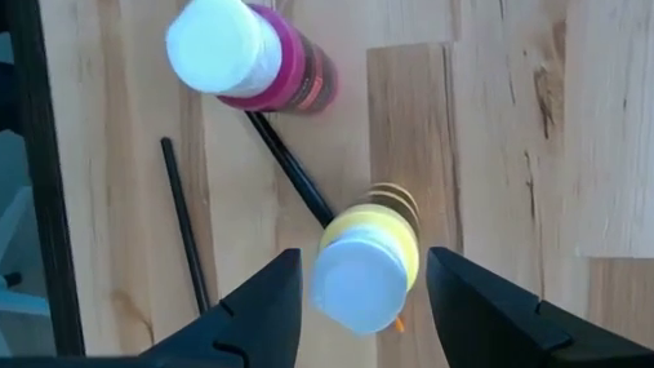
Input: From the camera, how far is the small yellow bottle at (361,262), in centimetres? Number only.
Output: 11.0
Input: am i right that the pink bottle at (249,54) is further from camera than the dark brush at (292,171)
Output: no
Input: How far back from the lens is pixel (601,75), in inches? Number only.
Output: 7.1
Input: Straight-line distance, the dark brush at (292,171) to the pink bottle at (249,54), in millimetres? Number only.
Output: 104
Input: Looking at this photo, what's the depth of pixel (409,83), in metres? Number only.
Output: 0.199
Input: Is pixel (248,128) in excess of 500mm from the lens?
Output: no
